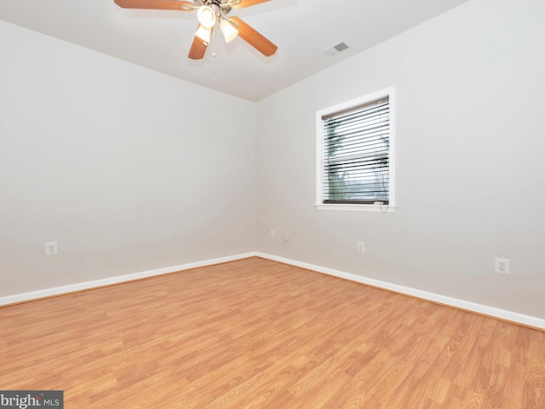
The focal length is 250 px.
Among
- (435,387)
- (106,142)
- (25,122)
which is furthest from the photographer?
(106,142)

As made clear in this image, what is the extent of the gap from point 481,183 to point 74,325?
3498 millimetres

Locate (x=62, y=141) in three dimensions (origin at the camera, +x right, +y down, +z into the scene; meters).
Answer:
(-2.22, -0.67, 2.69)

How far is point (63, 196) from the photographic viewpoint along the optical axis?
2.69 m

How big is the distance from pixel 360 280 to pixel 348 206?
883mm

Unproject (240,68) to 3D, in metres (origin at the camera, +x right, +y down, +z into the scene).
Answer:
(-0.41, -1.74, 3.22)

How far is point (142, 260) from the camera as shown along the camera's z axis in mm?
3214

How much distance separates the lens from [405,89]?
101 inches

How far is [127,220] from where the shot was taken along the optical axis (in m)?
3.09

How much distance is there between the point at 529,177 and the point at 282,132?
2.84m

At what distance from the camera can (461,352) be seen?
159cm

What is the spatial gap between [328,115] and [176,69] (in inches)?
81.1

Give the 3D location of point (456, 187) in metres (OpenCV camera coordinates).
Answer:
(1.64, -0.16, 2.24)

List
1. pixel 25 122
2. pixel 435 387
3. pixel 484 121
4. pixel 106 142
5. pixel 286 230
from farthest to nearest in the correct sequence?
pixel 286 230, pixel 106 142, pixel 25 122, pixel 484 121, pixel 435 387

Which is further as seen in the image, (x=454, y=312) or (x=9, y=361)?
(x=454, y=312)

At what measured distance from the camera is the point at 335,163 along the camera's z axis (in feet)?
10.9

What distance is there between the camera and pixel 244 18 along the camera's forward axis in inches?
92.8

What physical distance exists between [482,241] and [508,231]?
190 millimetres

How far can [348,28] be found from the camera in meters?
2.49

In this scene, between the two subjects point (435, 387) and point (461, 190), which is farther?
point (461, 190)

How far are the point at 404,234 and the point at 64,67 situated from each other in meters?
3.96

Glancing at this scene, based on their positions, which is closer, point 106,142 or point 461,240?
point 461,240

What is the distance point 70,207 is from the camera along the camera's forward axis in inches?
107
